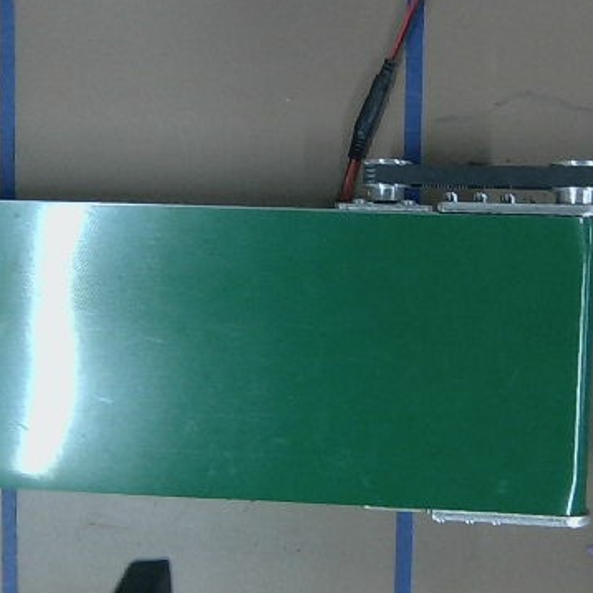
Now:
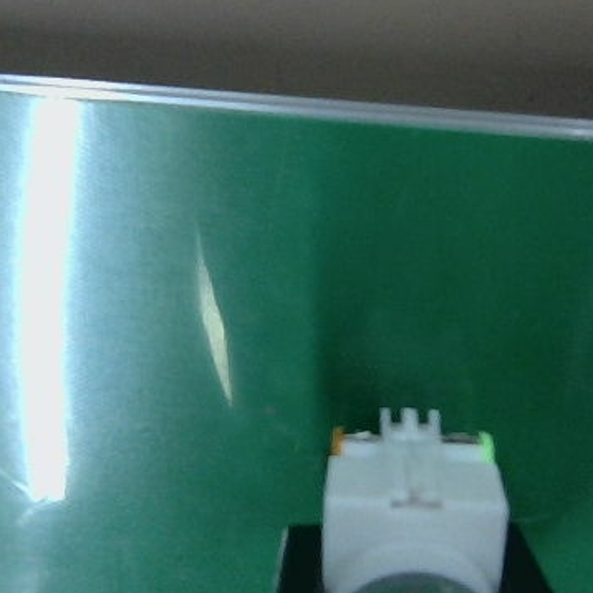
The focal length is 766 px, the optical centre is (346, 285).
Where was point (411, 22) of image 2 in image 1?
[197, 180]
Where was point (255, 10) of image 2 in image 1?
[130, 179]
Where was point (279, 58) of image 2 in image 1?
[141, 198]
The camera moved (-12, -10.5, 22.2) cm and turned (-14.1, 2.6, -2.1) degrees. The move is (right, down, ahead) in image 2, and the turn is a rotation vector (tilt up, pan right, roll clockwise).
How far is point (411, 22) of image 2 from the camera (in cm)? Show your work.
Match in image 1: (197, 180)
Lens distortion: small
Corrected for the turn = (197, 180) rotated by (14.1, -2.6, 2.1) degrees = (157, -32)
Disparity in x = 157 - 411 = -254 px
Pixels from centre = 157 - 346 = -189 px
Depth = (focal length · move right - pixels from centre · move ahead) / disparity = (766 · (-12) - (-189) · 22.2) / (-254) = (-9192 - (-4195.8)) / (-254) = -4996.2 / (-254) = 19.7 cm
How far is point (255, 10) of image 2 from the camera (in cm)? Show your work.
Match in image 1: (130, 179)
Lens distortion: small
Corrected for the turn = (130, 179) rotated by (14.1, -2.6, 2.1) degrees = (83, -37)
Disparity in x = 83 - 255 = -172 px
Pixels from centre = 83 - 346 = -263 px
Depth = (focal length · move right - pixels from centre · move ahead) / disparity = (766 · (-12) - (-263) · 22.2) / (-172) = (-9192 - (-5838.6)) / (-172) = -3353.4 / (-172) = 19.5 cm
